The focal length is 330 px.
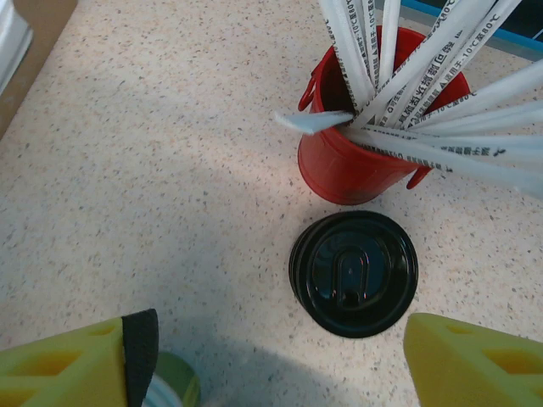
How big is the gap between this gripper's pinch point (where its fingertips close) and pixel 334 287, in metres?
0.147

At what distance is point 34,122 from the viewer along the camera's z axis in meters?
0.307

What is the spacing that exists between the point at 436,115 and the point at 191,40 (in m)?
0.250

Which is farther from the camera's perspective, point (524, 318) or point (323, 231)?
point (524, 318)

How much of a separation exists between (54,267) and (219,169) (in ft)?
0.536

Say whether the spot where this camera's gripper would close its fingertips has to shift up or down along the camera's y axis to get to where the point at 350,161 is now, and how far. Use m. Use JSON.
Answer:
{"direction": "up", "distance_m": 0.063}

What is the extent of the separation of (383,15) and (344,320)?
200 mm

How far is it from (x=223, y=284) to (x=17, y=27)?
0.281 metres

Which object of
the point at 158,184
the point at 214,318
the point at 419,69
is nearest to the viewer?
the point at 419,69

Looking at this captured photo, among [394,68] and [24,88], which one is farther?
[24,88]

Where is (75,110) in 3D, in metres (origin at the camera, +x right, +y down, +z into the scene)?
(-0.186, -0.091, 0.311)

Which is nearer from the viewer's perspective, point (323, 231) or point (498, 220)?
point (323, 231)

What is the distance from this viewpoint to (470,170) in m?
0.136

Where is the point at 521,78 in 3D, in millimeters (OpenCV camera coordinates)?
(133, -69, 176)

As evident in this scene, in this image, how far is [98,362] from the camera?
2.61 inches

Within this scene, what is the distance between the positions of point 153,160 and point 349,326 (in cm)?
21.9

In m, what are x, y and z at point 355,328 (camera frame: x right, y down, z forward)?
(0.058, 0.085, 0.232)

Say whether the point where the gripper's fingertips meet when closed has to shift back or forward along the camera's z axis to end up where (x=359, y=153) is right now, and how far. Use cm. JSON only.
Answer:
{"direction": "forward", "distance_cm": 10.1}

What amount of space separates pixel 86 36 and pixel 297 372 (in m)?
0.374

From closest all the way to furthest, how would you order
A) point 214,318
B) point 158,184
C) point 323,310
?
point 323,310 → point 214,318 → point 158,184

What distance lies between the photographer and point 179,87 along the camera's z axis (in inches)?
12.66

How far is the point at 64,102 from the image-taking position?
1.025 feet

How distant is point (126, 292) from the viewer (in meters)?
0.278

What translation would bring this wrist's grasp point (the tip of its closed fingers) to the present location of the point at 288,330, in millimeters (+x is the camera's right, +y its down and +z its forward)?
(12, 69, 185)

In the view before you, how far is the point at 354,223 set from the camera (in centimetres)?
23.3

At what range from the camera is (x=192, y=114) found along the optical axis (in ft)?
1.037

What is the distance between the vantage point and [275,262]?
29.0 cm
